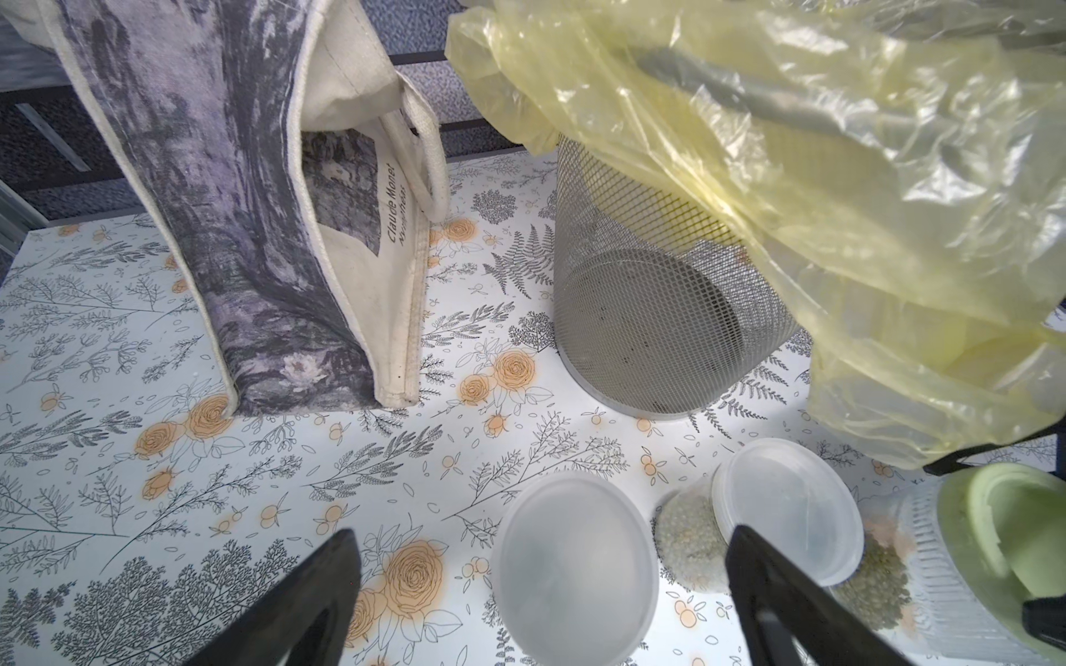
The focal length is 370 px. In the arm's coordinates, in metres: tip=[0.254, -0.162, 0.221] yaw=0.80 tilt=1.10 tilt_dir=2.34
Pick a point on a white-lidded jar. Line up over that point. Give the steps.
White-lidded jar: pixel (576, 565)
Spot straight below the gripper: (533, 559)
Gap right in the image ≈ 0.014 m
Gap up in the image ≈ -0.002 m
Image right, in the arm's axes = (cos(yaw), sin(yaw)) = (cos(0.80), sin(0.80)) = (0.697, 0.717)
Image up, in the arm's axes = (-sin(yaw), cos(yaw)) = (-0.717, 0.697)
Move = gap right × image right + gap up × image up = 0.014 × (0.697, 0.717) + (-0.002) × (-0.717, 0.697) = (0.011, 0.009) m
New position = tip + move = (0.254, -0.162) + (0.011, 0.009) = (0.265, -0.153) m
Length of the move = √(0.011² + 0.009²) = 0.014 m
Lined up to begin with (within 0.02 m)? 0.014 < 0.02, so yes
